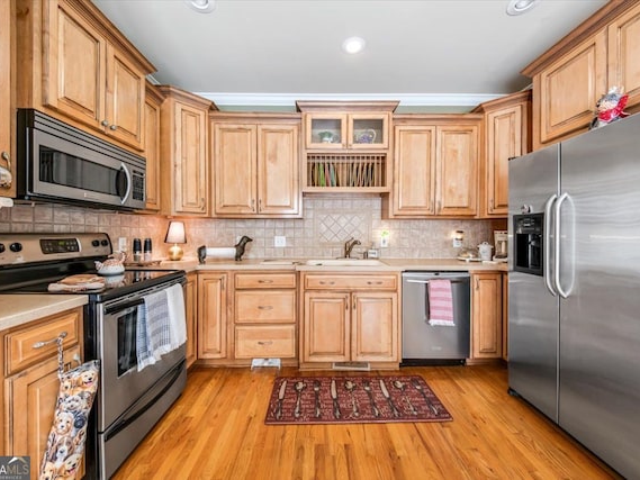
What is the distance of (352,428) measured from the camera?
1.93 m

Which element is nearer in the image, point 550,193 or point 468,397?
point 550,193

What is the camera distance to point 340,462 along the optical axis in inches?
65.1

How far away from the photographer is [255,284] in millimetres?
2807

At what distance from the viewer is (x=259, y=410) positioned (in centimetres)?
213

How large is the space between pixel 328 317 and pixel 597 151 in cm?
206

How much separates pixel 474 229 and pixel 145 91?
3.32 metres

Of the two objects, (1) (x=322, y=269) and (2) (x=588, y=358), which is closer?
(2) (x=588, y=358)

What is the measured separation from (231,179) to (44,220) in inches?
59.7

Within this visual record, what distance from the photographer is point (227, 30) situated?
2247mm

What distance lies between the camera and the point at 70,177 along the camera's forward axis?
5.42ft

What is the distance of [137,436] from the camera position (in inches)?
67.1

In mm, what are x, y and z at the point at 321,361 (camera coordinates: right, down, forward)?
(10, 1043, 2748)

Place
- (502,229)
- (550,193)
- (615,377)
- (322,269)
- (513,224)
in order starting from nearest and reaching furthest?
(615,377) < (550,193) < (513,224) < (322,269) < (502,229)

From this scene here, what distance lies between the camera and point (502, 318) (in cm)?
282

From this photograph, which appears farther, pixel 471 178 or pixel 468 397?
pixel 471 178

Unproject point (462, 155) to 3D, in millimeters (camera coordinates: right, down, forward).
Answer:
(1390, -820, 3125)

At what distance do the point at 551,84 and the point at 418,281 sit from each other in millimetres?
1783

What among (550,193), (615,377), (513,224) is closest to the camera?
(615,377)

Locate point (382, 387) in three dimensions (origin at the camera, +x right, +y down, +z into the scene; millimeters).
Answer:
(480, 1124, 2444)

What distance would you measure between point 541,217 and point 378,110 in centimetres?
174

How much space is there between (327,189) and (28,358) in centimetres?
239

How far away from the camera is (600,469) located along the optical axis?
5.29 ft
